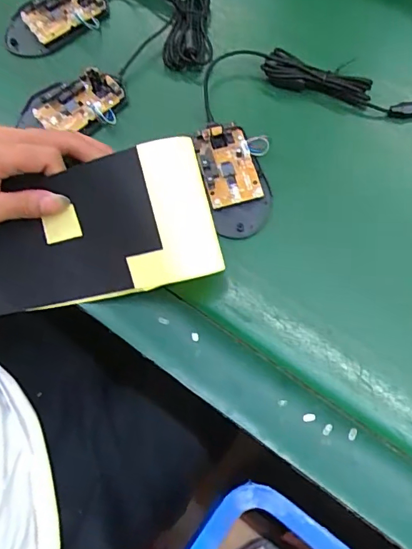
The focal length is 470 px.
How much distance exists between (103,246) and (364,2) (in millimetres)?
372

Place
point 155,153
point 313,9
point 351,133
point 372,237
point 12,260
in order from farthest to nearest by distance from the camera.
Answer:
1. point 372,237
2. point 313,9
3. point 351,133
4. point 12,260
5. point 155,153

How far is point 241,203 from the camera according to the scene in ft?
1.293

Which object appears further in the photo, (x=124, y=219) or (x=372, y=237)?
(x=372, y=237)

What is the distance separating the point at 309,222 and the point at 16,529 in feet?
1.456

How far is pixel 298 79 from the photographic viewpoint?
434 millimetres

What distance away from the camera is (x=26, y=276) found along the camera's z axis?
15.55 inches

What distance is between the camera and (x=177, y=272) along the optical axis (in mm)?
347

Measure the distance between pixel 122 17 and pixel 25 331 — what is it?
1.164 feet

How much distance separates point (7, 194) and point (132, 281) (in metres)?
0.116

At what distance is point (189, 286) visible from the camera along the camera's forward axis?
0.374 metres

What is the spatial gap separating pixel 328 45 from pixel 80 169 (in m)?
0.296

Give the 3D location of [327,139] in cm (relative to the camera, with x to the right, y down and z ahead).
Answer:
(11.9, -13.2, 45.8)

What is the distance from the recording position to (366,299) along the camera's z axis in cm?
64.8

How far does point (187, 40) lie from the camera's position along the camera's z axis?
464 millimetres

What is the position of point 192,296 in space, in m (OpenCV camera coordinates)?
(-0.010, 0.018, 0.377)

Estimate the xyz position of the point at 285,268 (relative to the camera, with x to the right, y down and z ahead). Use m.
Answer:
(0.112, -0.008, 0.661)

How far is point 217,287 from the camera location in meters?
0.367

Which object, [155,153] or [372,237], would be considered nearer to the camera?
[155,153]

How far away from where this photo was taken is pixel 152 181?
0.334m

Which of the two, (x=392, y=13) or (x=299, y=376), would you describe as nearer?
(x=299, y=376)

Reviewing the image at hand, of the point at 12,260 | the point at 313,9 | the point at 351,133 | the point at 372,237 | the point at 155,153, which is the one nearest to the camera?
the point at 155,153

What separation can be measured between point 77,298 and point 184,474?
245mm
